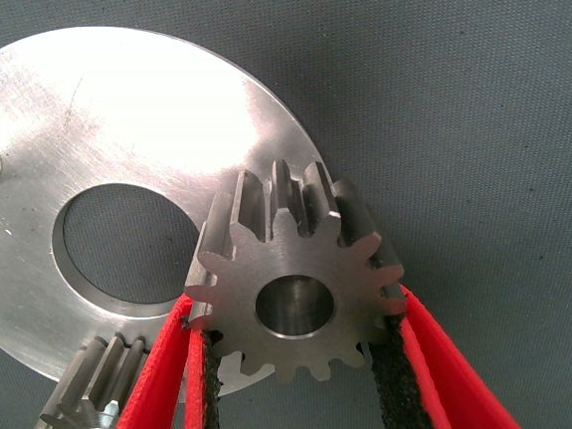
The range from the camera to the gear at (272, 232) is 3 inches.
